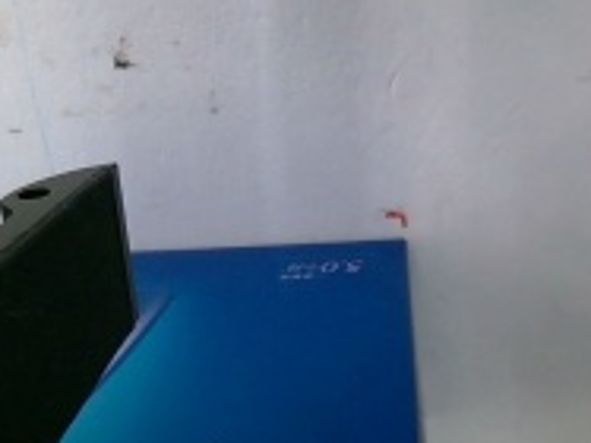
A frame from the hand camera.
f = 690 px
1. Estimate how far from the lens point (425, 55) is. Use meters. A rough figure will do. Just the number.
0.28
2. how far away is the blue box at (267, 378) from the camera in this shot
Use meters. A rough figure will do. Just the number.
0.22
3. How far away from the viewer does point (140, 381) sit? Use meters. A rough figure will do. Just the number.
0.23
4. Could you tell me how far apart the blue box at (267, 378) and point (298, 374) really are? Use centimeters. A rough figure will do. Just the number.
1
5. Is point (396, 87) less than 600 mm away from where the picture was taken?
yes
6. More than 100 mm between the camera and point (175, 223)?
yes
